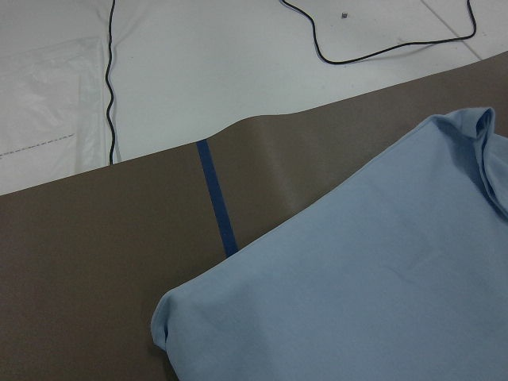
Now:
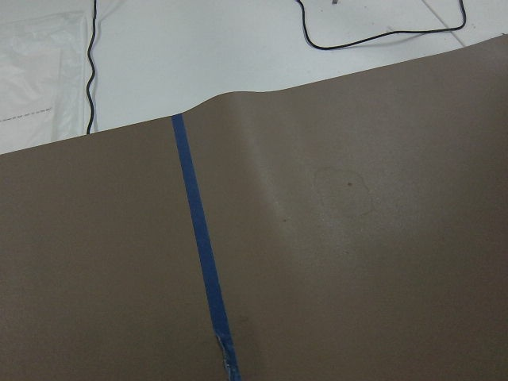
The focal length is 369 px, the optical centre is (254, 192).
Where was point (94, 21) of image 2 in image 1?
[109, 45]
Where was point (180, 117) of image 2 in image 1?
[205, 142]
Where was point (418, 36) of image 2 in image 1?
[429, 46]
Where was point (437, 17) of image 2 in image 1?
[447, 26]
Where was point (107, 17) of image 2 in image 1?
[122, 42]
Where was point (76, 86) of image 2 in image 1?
[96, 112]
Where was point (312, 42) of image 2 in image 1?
[324, 57]
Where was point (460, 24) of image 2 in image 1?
[471, 32]
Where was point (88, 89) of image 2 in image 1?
[108, 114]
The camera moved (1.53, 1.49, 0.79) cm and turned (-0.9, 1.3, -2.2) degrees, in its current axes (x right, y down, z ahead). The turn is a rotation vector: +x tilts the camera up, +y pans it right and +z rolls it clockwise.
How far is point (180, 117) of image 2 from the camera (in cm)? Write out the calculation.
In image 1: (205, 142)
Lens distortion: small
Corrected for the turn = (205, 142) rotated by (0.9, -1.3, 2.2) degrees = (198, 134)
Shift in x = 198 - 180 = 18 px
Pixels from centre = 198 - 254 = -56 px
Depth = (focal length * move right - pixels from centre * move ahead) / shift = (369 * 1.53 - (-56) * 0.79) / 18 = (564.57 - (-44.24)) / 18 = 608.81 / 18 = 33.8 cm
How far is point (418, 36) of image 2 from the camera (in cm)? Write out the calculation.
In image 1: (429, 46)
Lens distortion: small
Corrected for the turn = (429, 46) rotated by (0.9, -1.3, 2.2) degrees = (425, 48)
Shift in y = 48 - 36 = 12 px
Pixels from centre = 48 - 192 = -144 px
Depth = (focal length * move down - pixels from centre * move ahead) / shift = (369 * 1.49 - (-144) * 0.79) / 12 = (549.81 - (-113.76)) / 12 = 663.57 / 12 = 55.3 cm
